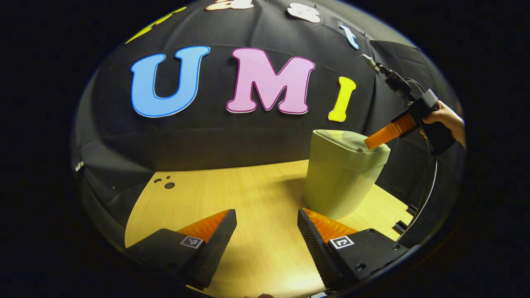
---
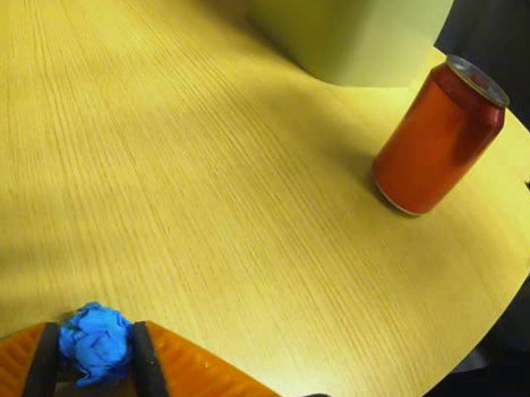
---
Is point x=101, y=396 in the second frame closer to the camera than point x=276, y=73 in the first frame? Yes.
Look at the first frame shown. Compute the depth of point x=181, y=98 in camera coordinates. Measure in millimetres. 352 mm.
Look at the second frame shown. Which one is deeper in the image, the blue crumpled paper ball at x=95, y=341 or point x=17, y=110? Point x=17, y=110.
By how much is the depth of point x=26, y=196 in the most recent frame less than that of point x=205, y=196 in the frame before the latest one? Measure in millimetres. 263 mm.
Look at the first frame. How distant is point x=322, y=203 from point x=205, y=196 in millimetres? 389 mm.
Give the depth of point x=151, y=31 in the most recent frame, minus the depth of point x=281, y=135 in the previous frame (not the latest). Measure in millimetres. -283 mm.
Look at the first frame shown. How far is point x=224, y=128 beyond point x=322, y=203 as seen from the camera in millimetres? 157 mm.
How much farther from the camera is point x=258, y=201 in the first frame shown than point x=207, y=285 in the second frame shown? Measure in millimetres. 258 mm.
